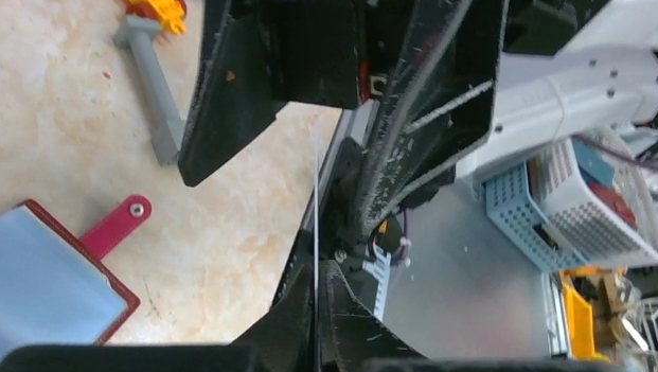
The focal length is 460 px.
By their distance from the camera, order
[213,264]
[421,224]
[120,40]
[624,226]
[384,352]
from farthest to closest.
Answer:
[624,226] → [421,224] → [120,40] → [213,264] → [384,352]

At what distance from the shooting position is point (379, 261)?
54.2cm

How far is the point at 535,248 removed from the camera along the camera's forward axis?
32.55 inches

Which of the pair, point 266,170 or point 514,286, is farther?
point 514,286

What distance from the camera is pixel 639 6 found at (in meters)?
0.309

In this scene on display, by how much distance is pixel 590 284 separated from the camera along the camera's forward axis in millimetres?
3000

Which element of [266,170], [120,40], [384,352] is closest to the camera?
[384,352]

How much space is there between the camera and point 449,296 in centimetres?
61.4

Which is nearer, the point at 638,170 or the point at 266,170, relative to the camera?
the point at 266,170

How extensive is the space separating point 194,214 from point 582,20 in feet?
1.043

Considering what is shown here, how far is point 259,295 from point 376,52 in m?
0.264

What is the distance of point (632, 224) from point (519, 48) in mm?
646

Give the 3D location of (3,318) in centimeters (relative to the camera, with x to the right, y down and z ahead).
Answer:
(-19.0, 7.7, 25.7)

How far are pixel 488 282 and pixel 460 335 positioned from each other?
0.487 ft

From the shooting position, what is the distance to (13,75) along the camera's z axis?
13.38 inches

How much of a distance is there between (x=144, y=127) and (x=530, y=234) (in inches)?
26.27

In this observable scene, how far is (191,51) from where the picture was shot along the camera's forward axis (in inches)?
19.20

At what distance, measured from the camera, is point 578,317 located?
1038 mm

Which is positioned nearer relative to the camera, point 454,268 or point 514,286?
point 454,268

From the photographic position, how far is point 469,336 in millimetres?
608

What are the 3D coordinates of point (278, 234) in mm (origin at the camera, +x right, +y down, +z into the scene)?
(-51, 49, 455)

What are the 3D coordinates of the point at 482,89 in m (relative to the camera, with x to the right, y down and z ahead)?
(0.057, -0.036, 0.173)

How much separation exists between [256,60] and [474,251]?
0.601 metres
